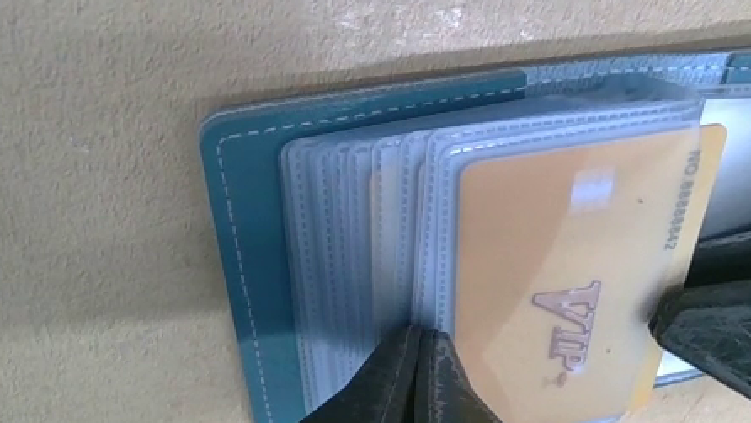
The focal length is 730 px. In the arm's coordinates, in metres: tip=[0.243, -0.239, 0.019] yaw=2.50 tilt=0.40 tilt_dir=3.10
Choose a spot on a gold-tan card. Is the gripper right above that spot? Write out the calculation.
Gold-tan card: at (573, 214)
Where the gripper would land: (398, 294)
Offset right in the picture ≈ 0.029 m
Offset up in the picture ≈ 0.028 m
Picture right, in the arm's axes = (cos(yaw), sin(yaw)) = (cos(2.50), sin(2.50)) = (-0.801, 0.598)
Picture up, in the arm's axes = (-sin(yaw), cos(yaw)) = (-0.598, -0.801)
Move = offset right × picture right + offset up × picture up = 0.029 × (-0.801, 0.598) + 0.028 × (-0.598, -0.801) = (-0.040, -0.005) m
Target = tip + move = (0.243, -0.239) + (-0.040, -0.005) = (0.203, -0.244) m
Length of the move = √((-0.040)² + (-0.005)²) = 0.040 m
Lined up (within 0.02 m)? 0.040 ≥ 0.02, so no
